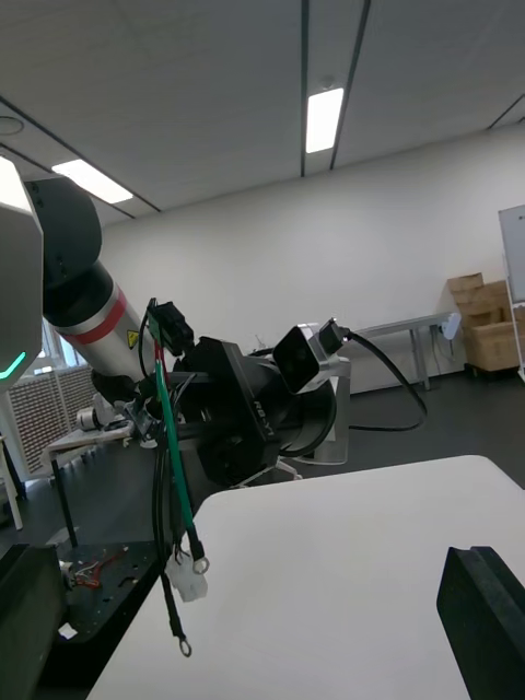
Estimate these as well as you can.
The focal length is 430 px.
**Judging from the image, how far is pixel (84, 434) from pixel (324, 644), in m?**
2.27 meters

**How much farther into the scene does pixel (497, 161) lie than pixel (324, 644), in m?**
3.96 meters

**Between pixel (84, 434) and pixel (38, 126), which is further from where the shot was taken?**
Pixel (38, 126)

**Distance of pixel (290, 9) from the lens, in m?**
2.29 meters

